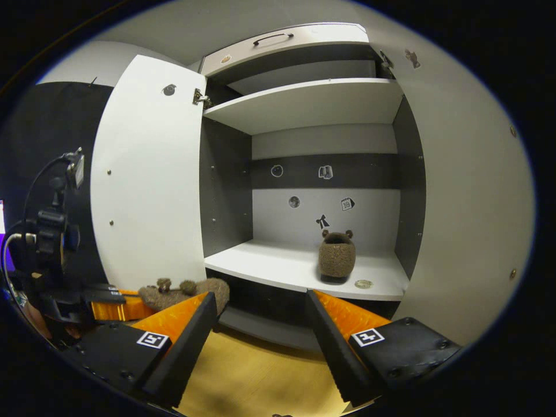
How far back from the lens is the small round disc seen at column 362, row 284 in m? 0.319 m
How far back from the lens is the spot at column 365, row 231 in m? 0.516 m
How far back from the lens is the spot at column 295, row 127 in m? 0.578 m
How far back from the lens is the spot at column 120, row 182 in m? 0.236 m
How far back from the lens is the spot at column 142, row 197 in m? 0.283 m
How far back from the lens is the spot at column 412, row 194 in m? 0.340 m
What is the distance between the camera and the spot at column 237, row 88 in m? 0.525 m
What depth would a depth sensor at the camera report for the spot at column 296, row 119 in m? 0.502 m
